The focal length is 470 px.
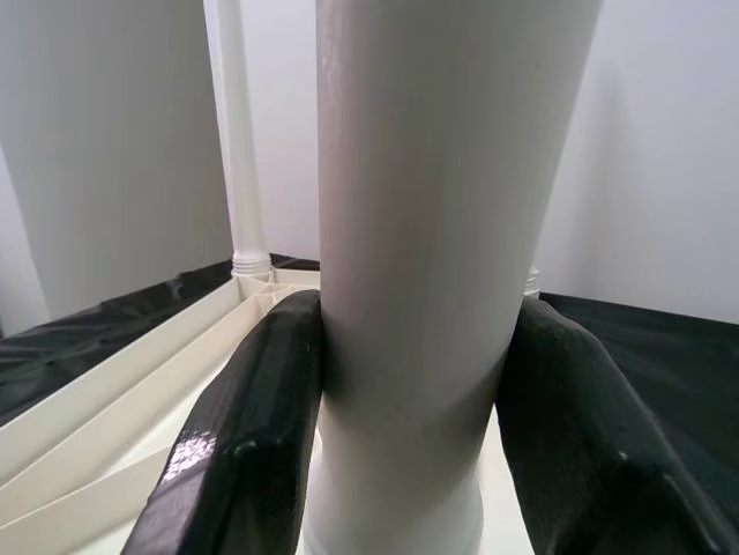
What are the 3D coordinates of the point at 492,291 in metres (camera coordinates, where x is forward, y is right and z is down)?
(0.067, 0.018, 0.003)

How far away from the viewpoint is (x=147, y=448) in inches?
12.29

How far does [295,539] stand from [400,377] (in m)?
0.027

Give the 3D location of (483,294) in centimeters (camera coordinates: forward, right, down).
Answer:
(6.7, 1.7, 0.4)

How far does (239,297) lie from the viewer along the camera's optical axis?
54.1cm

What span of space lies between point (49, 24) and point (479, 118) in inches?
39.19

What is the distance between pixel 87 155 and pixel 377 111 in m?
0.975

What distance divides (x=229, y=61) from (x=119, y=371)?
30.3 centimetres

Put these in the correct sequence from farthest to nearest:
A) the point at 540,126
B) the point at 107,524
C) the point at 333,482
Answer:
the point at 107,524, the point at 333,482, the point at 540,126

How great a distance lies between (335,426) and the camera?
0.278 feet

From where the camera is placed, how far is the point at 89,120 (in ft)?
2.772

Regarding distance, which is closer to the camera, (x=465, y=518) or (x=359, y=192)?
(x=359, y=192)

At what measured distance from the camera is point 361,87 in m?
0.061

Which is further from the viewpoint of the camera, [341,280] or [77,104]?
[77,104]

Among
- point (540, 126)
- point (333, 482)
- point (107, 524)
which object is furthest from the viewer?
point (107, 524)

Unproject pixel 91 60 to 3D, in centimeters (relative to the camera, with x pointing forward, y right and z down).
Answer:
(82.1, -49.3, -37.1)

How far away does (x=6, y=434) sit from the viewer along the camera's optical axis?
1.020ft

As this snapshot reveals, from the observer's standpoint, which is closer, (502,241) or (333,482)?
(502,241)

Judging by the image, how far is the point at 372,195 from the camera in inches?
2.53

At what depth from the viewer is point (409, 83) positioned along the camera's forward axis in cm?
5.8

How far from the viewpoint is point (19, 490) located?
0.266 metres

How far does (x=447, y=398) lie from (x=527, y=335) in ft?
0.054

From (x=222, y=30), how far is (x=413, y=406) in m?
0.453
